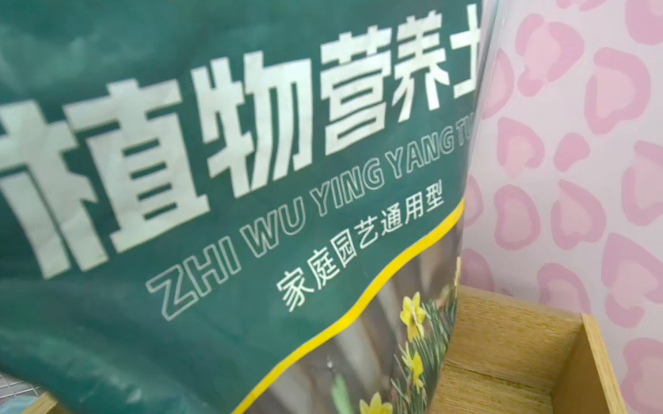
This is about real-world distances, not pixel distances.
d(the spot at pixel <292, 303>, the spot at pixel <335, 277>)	1.8 centimeters.
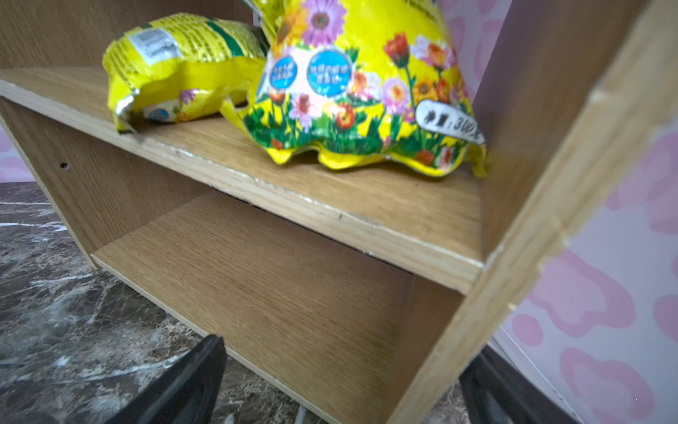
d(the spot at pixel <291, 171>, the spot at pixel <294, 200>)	1.6 centimeters.
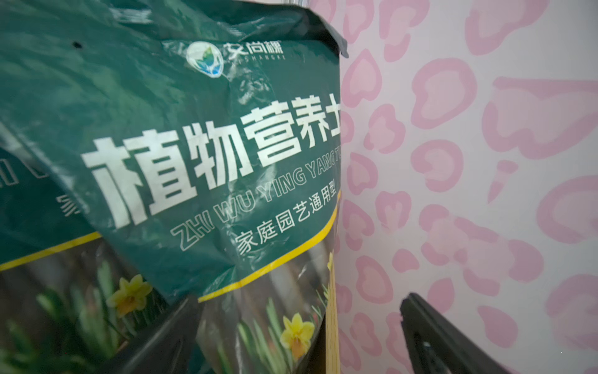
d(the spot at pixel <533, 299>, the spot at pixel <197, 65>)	33.0 centimeters.
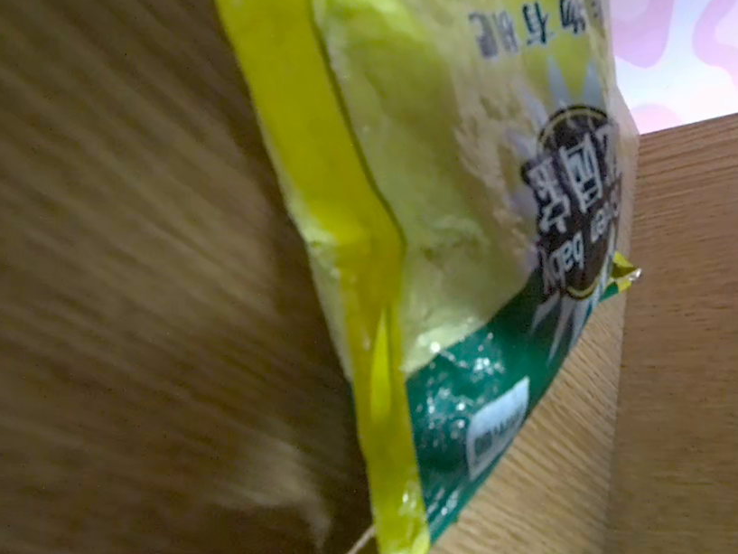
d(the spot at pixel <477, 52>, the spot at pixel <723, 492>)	15.1 centimeters.
